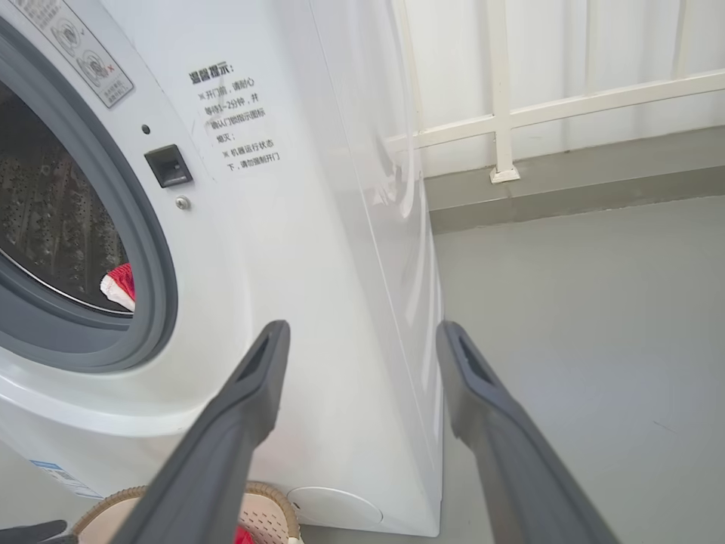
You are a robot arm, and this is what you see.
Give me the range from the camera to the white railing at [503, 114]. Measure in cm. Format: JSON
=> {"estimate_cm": 91.2}
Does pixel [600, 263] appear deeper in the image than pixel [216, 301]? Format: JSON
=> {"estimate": true}
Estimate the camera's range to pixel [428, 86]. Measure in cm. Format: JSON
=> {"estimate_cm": 91.4}
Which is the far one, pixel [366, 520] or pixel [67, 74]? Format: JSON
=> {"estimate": "pixel [366, 520]"}
